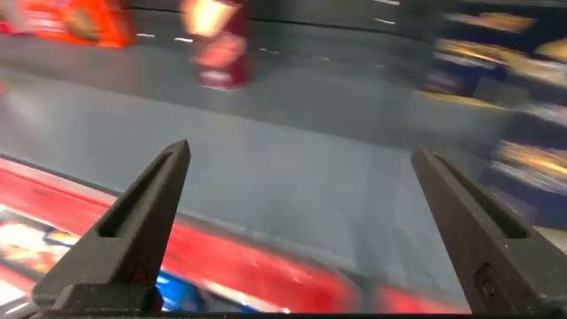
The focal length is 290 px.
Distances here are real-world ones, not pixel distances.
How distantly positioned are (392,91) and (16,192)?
38.2cm

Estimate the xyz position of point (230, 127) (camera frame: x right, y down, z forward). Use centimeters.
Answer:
(-5.3, -3.3, 29.6)

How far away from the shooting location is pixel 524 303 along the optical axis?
0.066m

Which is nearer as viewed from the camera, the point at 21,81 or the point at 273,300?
the point at 273,300

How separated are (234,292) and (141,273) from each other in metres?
0.108

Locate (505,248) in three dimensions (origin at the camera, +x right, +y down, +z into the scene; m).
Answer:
(0.057, 0.023, 0.074)

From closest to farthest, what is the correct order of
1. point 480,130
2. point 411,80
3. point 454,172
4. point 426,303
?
point 454,172
point 426,303
point 480,130
point 411,80

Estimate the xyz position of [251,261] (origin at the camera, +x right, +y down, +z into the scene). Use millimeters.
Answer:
(-21, 66, 187)

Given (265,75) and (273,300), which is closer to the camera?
(273,300)

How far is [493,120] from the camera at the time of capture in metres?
0.289

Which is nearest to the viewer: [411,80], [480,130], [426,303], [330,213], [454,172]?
[454,172]

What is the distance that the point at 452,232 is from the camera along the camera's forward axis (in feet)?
0.314

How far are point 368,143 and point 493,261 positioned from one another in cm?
20.2

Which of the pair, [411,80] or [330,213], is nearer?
[330,213]

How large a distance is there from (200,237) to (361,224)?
11.2cm

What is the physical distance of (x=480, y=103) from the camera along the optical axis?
1.017ft

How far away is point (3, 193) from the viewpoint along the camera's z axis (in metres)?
0.234

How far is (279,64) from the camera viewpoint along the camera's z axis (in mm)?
405

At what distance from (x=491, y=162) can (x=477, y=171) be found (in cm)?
1.8

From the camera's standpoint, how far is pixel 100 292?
60 millimetres

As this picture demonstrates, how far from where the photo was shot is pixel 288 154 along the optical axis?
0.262 meters

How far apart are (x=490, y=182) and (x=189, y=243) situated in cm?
23.8

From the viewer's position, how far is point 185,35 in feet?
1.544
